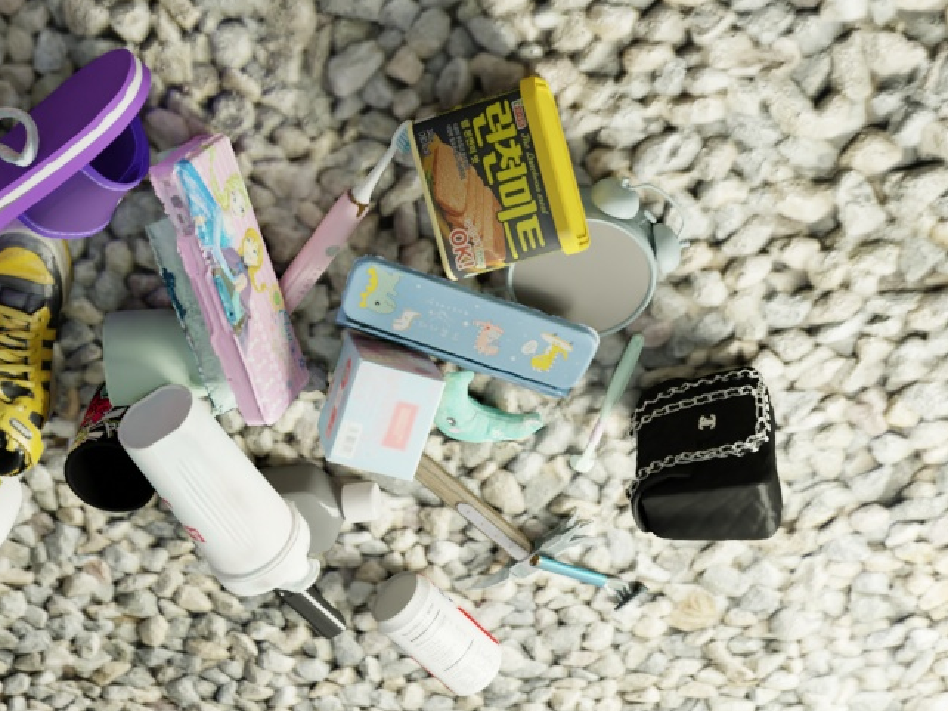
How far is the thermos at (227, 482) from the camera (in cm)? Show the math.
Opposite edges: (157, 389), (302, 591)
Actual size across the line of sight: about 21.6 cm
Size in the image = sqrt((302 - 157)^2 + (591 - 389)^2) = 249 px
Focal length: about 1350 px
Distance from the camera = focal length * actual size / size in the image = 1350 * 21.6 / 249 = 117.1 cm
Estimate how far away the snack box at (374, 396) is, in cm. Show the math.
Opposite edges: (398, 346), (362, 472)
Actual size across the line of sight: about 11.1 cm
Size in the image = sqrt((398 - 362)^2 + (472 - 346)^2) = 131 px
Distance from the camera = focal length * actual size / size in the image = 1350 * 11.1 / 131 = 114.4 cm
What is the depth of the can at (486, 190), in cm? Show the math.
Opposite edges: (528, 76), (577, 253)
Actual size across the line of sight: about 13.8 cm
Size in the image = sqrt((577 - 528)^2 + (253 - 76)^2) = 184 px
Distance from the camera = focal length * actual size / size in the image = 1350 * 13.8 / 184 = 101.2 cm
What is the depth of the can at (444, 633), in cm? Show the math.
Opposite edges: (380, 586), (493, 679)
Actual size across the line of sight: about 14.6 cm
Size in the image = sqrt((493 - 380)^2 + (679 - 586)^2) = 146 px
Distance from the camera = focal length * actual size / size in the image = 1350 * 14.6 / 146 = 135.0 cm
